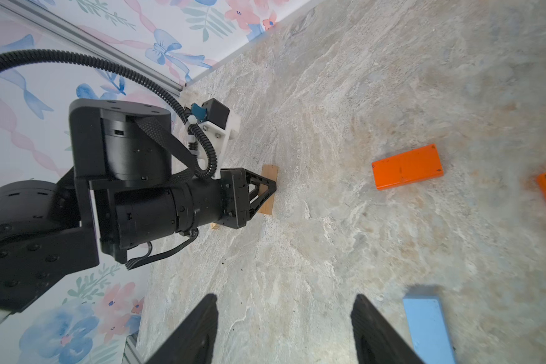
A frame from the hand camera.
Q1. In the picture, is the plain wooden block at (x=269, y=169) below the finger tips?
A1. no

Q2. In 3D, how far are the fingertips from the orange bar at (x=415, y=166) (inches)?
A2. 7.4 inches

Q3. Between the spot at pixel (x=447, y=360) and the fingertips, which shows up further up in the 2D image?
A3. the fingertips

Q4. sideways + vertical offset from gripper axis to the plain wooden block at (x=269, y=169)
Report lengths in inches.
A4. left by 1.2 inches, down by 1.9 inches

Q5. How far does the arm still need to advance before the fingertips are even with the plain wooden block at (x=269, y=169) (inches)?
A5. 10.4 inches

